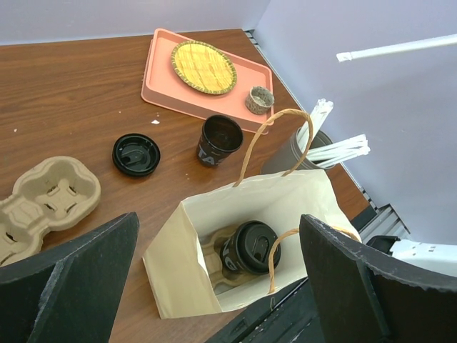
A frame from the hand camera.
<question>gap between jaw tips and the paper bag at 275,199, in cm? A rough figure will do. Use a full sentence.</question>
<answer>Measured from the fingertips, the paper bag at 275,199 is 31 cm away.</answer>
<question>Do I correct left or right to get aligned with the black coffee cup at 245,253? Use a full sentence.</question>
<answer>For alignment with the black coffee cup at 245,253, the direction of travel is right.</answer>
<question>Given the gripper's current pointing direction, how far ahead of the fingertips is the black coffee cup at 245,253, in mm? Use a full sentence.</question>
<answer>Along the tool axis, the black coffee cup at 245,253 sits beyond the tool tip by 116 mm.</answer>
